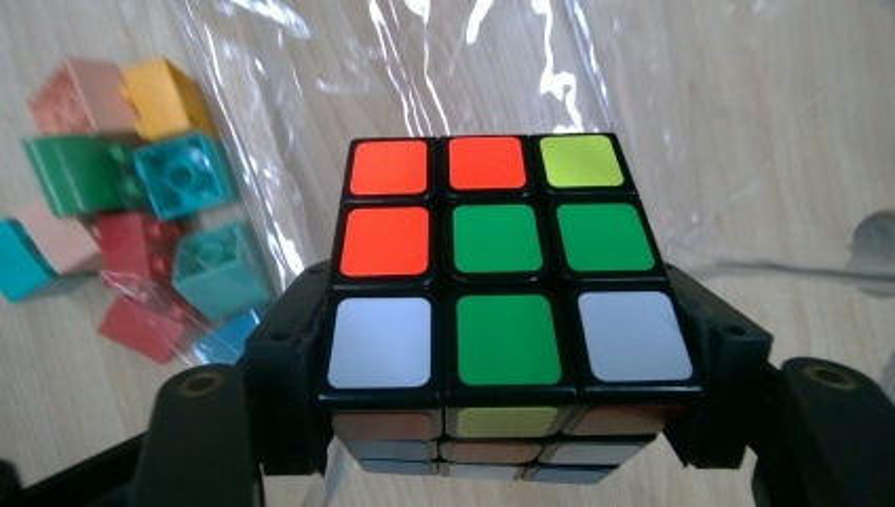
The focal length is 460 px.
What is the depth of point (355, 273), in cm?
8.0
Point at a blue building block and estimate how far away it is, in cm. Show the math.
Location: (182, 163)
Edges: (173, 140), (197, 210)
Apparent size = sqrt((197 - 173)^2 + (210 - 140)^2) = 74 px
True size: about 3.3 cm
Distance from the camera = focal length * true size / apparent size = 460 * 3.3 / 74 = 20.5 cm
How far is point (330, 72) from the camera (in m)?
0.232
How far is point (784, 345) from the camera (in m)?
0.262
